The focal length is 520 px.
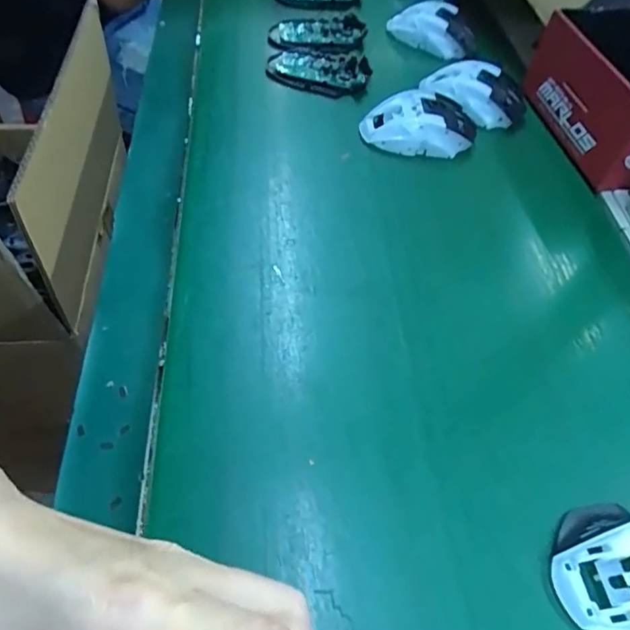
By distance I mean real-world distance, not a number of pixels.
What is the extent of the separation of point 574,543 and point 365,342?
0.177 metres

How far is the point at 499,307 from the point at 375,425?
0.810ft

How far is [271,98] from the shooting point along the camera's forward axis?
0.564 meters

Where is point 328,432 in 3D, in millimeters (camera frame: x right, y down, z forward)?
(8, 77, 342)

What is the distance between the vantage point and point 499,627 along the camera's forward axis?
0.291 meters

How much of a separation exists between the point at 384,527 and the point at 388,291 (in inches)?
7.21

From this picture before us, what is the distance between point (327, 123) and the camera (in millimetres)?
536

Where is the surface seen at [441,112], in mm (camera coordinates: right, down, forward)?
(124, -198, 511)

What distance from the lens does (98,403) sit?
1.126 feet

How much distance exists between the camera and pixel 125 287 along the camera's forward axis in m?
0.388

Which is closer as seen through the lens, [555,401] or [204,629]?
[204,629]

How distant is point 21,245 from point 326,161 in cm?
40.5

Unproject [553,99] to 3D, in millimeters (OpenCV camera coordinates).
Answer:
(252, -228, 554)

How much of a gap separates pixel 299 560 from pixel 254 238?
24.8 cm

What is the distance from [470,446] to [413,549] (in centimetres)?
8.3

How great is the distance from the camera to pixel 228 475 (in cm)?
32.9

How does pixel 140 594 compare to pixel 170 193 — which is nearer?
pixel 140 594

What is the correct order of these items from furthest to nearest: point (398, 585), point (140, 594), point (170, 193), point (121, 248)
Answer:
point (170, 193) > point (121, 248) > point (398, 585) > point (140, 594)

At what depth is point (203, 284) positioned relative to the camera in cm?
40.6

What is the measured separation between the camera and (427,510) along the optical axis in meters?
0.320

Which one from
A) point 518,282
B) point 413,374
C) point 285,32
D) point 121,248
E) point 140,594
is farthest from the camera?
point 285,32

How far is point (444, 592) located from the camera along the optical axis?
0.298 meters
